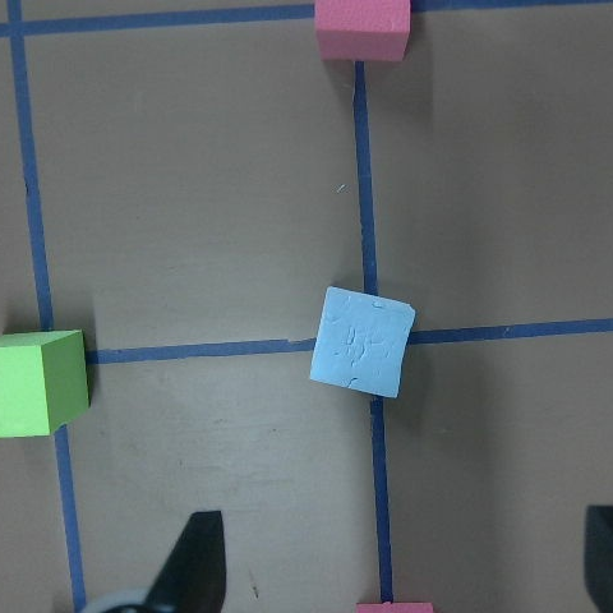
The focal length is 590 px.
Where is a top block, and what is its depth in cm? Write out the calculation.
Location: (355, 28)
Edges: (317, 30), (409, 30)
Size in the image = 409 - 317 = 92 px
True size: about 5.6 cm
Distance = focal length * true size / size in the image = 590 * 5.6 / 92 = 35.9 cm
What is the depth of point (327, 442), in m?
0.452
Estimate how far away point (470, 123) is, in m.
0.428
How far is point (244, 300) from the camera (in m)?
0.439
